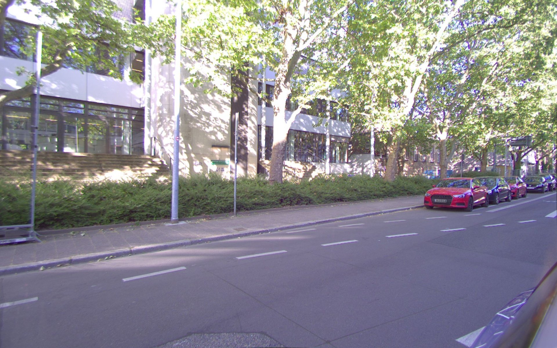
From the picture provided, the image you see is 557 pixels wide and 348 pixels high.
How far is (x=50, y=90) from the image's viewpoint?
16514 millimetres

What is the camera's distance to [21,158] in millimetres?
12208

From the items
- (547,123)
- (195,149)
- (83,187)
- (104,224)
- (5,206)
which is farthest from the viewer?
(547,123)

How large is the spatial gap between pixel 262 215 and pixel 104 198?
4509 millimetres

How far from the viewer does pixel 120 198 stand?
25.8 feet

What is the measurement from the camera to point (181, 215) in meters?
8.36

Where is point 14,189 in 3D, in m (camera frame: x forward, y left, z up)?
(7.04, 6.36, -0.44)

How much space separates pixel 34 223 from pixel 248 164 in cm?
1398

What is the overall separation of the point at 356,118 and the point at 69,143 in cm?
3155

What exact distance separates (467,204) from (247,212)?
30.0 feet

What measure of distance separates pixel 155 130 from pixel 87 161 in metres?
4.32

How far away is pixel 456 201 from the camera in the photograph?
12.0m

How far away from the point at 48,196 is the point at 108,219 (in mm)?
1443

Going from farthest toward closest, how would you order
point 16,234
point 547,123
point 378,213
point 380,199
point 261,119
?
point 547,123 > point 261,119 > point 380,199 > point 378,213 > point 16,234

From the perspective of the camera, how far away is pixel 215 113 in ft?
58.7

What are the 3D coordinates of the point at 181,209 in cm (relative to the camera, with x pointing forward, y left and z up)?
(847, 275, -111)

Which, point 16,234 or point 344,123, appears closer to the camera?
point 16,234

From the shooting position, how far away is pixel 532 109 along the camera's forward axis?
29.4 meters

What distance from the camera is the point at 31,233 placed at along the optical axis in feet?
19.2

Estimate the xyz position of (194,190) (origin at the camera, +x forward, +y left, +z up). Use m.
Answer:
(9.24, 2.57, -0.61)

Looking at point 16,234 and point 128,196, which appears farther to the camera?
point 128,196

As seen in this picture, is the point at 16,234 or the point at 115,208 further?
the point at 115,208

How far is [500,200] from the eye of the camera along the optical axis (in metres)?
15.1
